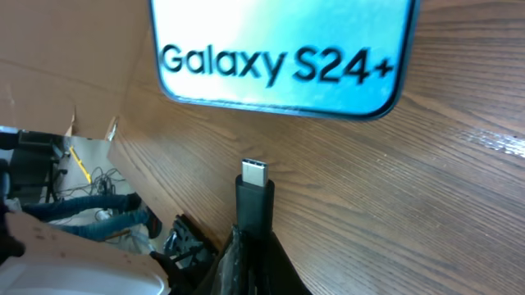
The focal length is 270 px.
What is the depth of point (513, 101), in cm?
27.6
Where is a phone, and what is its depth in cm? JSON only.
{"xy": [299, 57], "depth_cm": 7.1}
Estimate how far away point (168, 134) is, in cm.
63.0
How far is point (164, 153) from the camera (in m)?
0.631
